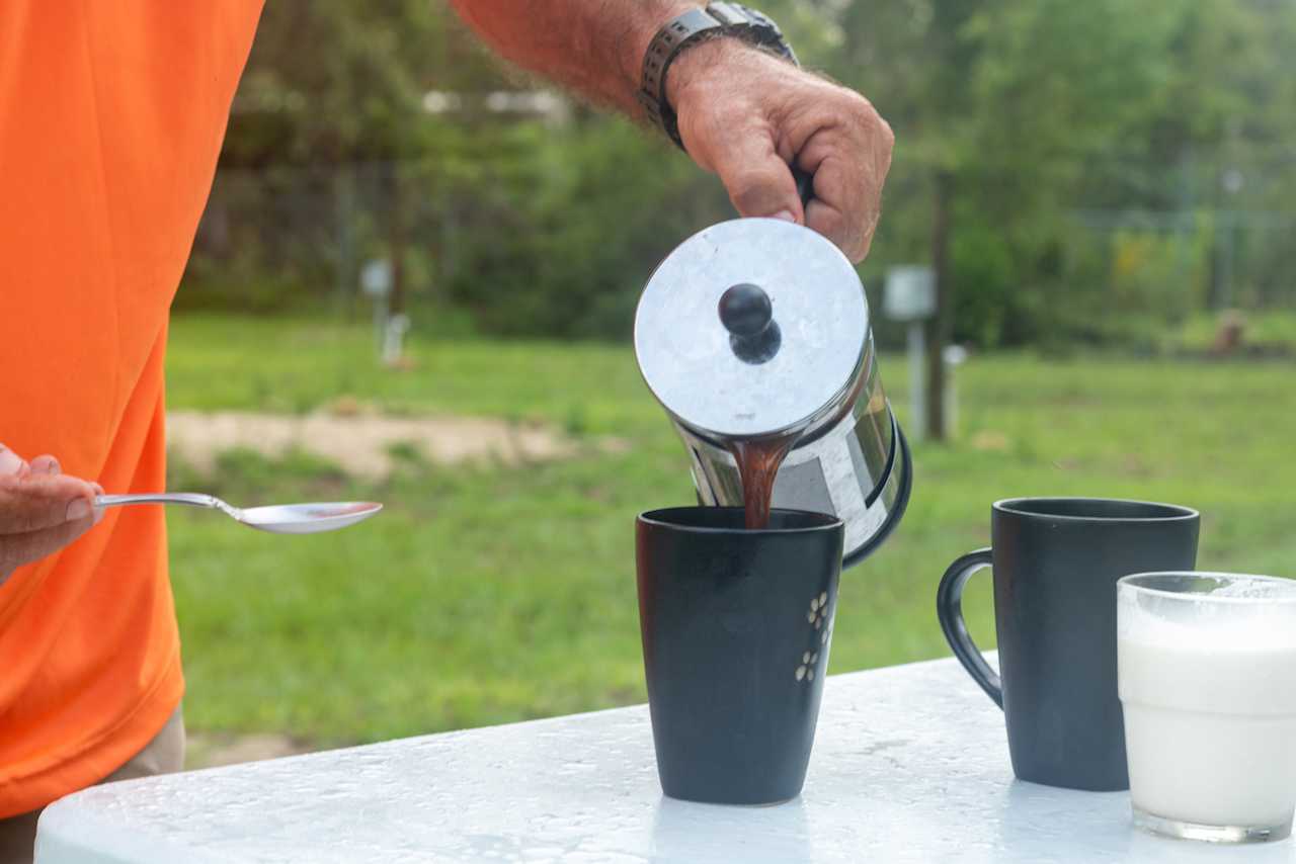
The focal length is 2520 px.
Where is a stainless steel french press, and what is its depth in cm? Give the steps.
Pixel: (776, 372)
Endpoints: (690, 237), (882, 540)
Apparent size = sqrt((882 - 690)^2 + (540 - 237)^2) = 359 px
Physical size ≈ 15.0 cm
Depth = focal length * physical size / apparent size = 2520 * 15.0 / 359 = 105.3 cm
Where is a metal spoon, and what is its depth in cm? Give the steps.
Pixel: (258, 513)
Endpoints: (97, 498), (378, 511)
Apparent size = sqrt((378 - 97)^2 + (511 - 498)^2) = 281 px
Physical size ≈ 12.7 cm
Depth = focal length * physical size / apparent size = 2520 * 12.7 / 281 = 113.9 cm
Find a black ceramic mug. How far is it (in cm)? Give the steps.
Pixel: (736, 646)
Endpoints: (731, 802), (739, 509)
Apparent size = sqrt((739 - 731)^2 + (802 - 509)^2) = 293 px
Physical size ≈ 12.3 cm
Depth = focal length * physical size / apparent size = 2520 * 12.3 / 293 = 105.8 cm
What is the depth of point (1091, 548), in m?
1.087
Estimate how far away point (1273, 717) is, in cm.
100.6
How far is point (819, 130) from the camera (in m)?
1.214
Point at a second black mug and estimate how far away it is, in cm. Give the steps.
Pixel: (1063, 624)
Endpoints: (1040, 780), (1081, 498)
Apparent size = sqrt((1081 - 1040)^2 + (780 - 498)^2) = 285 px
Physical size ≈ 12.5 cm
Depth = focal length * physical size / apparent size = 2520 * 12.5 / 285 = 110.5 cm
